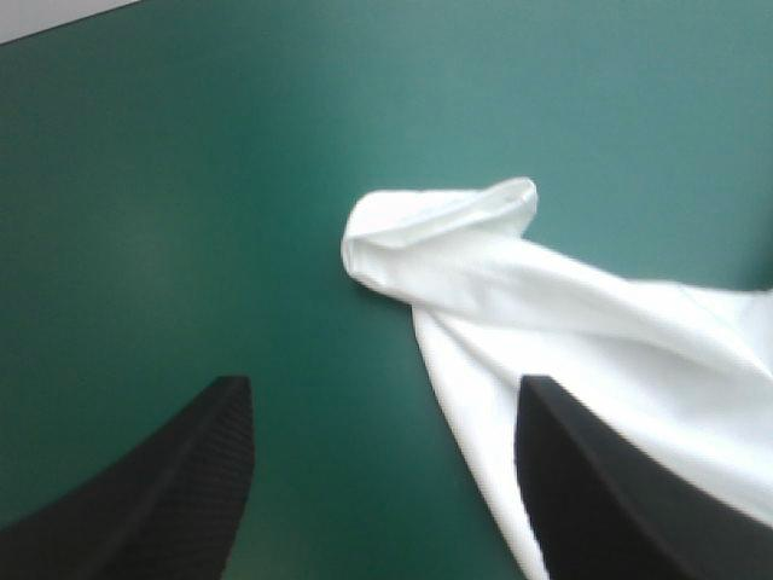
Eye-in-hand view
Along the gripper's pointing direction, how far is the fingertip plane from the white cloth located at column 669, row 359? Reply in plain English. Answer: About 12.6 centimetres along the axis.
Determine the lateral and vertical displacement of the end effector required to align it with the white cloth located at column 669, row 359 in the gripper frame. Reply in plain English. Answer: Go 12.4 centimetres right and 6.0 centimetres down.
